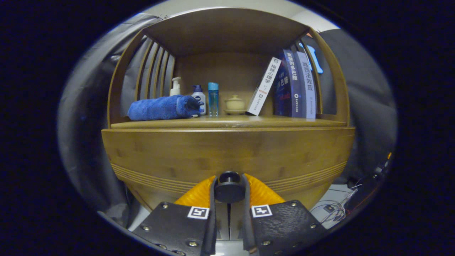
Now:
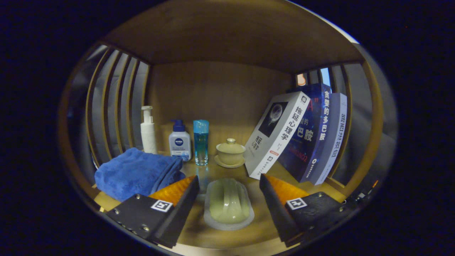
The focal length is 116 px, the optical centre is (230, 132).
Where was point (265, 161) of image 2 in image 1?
[257, 98]
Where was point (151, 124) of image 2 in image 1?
[178, 89]
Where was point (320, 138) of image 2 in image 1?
[293, 78]
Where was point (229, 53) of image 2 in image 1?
[228, 45]
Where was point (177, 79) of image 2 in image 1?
[196, 65]
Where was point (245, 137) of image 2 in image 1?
[248, 100]
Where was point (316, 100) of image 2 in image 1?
[283, 59]
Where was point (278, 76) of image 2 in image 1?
[267, 58]
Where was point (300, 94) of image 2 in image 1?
[273, 58]
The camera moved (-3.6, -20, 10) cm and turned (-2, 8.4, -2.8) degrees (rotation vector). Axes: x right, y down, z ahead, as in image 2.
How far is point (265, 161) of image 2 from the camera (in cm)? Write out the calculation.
Match in image 1: (257, 98)
Lens distortion: too large to triangulate
Depth ≈ 23.8 cm
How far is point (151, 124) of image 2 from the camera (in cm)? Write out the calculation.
Match in image 1: (178, 89)
Lens distortion: too large to triangulate
Depth ≈ 26.8 cm
